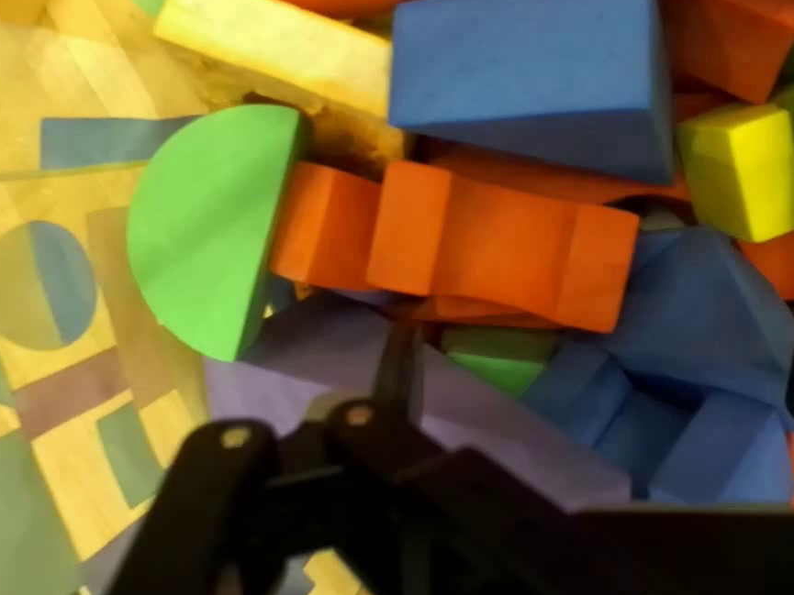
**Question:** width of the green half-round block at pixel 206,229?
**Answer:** 4.1 centimeters

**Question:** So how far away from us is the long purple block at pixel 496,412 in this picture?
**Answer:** 20.5 centimeters

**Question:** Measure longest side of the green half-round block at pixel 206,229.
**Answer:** 7.1 centimeters

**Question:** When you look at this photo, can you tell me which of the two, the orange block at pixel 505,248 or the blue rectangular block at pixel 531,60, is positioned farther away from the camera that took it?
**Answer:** the orange block

